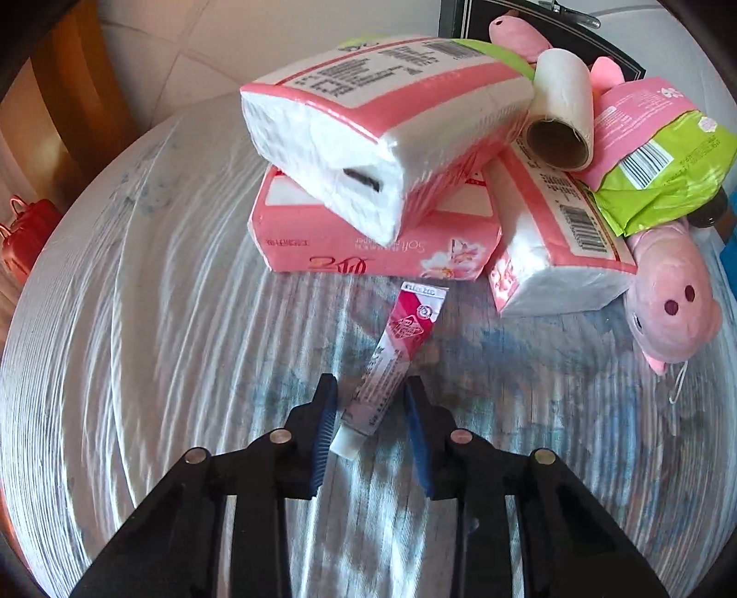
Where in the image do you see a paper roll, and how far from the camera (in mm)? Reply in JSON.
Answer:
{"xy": [561, 114], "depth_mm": 92}

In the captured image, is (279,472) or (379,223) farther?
(379,223)

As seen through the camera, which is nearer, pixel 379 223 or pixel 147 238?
pixel 379 223

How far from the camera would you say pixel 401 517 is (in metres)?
0.10

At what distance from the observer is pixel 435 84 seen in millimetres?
65

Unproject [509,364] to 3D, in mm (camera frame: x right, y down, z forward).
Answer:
(72, 27, 129)

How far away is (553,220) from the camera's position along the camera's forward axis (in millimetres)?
108

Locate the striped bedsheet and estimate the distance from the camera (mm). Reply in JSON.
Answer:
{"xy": [138, 368], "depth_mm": 124}

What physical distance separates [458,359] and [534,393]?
1.80 inches

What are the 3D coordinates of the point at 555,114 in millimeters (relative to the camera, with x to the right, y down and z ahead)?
(95, -100, 93)

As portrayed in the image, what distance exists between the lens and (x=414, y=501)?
0.10 m

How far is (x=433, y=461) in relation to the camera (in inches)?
2.81

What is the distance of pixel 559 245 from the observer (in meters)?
0.10

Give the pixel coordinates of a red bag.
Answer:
(27, 234)

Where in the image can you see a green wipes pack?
(658, 184)

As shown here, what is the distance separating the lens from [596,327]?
0.450ft

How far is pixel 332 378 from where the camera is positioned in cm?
11.5

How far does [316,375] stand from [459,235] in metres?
0.09

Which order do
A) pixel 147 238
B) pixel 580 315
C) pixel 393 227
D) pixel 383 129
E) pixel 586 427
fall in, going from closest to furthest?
pixel 383 129
pixel 393 227
pixel 586 427
pixel 580 315
pixel 147 238

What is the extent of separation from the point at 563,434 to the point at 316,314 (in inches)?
5.69

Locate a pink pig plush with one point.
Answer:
(672, 298)

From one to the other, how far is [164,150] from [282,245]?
11.84 inches
